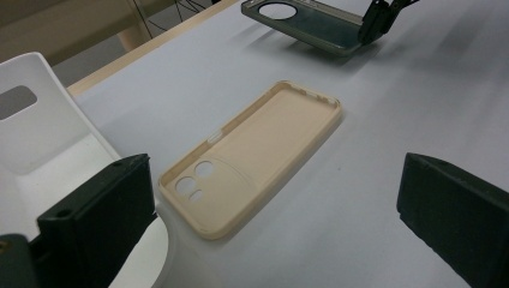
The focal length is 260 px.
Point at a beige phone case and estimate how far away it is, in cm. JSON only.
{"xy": [232, 173], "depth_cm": 22.1}
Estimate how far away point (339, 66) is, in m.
0.301
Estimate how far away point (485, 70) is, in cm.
25.4
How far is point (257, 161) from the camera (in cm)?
22.5
